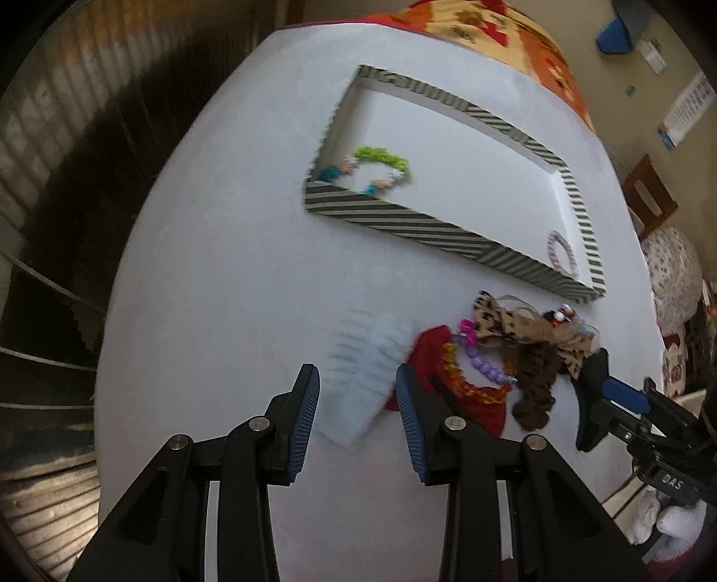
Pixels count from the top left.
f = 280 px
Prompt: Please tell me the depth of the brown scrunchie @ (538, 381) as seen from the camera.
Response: 18.1 cm

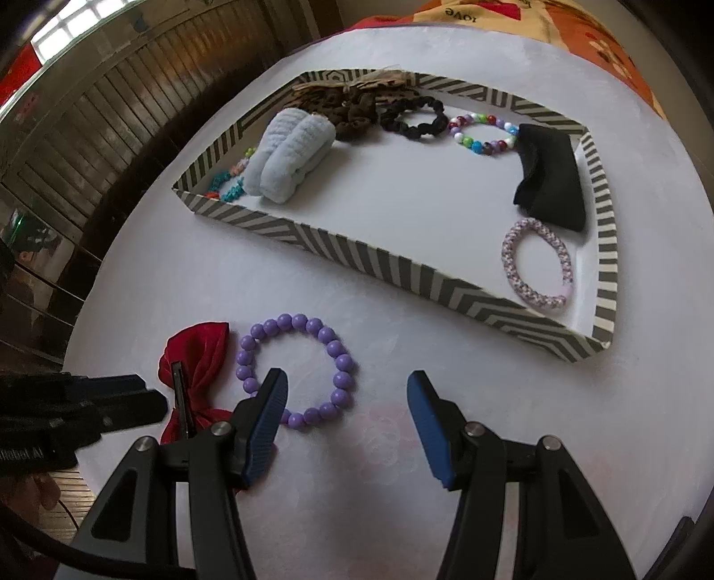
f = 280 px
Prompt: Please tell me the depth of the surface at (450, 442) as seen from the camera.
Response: 7.0 cm

